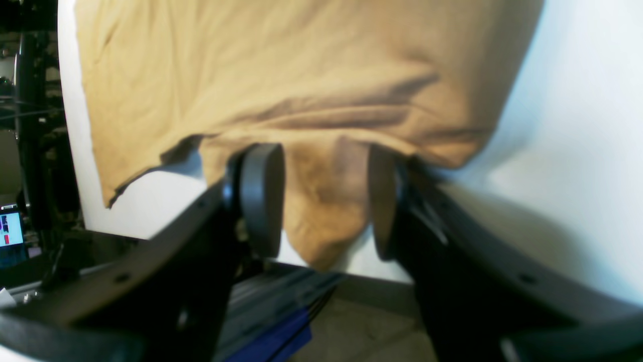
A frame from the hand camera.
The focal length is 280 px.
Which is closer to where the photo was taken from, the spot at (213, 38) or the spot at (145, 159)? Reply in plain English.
The spot at (213, 38) is nearer.

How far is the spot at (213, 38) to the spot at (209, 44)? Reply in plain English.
Roughly 0.006 meters.

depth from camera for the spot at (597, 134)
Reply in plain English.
Around 0.089 meters.

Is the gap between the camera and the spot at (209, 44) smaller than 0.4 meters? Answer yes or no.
Yes.

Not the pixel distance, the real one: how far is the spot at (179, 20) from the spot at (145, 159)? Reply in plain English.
approx 0.162 meters

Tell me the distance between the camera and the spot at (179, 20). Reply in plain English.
0.232 meters, roughly.

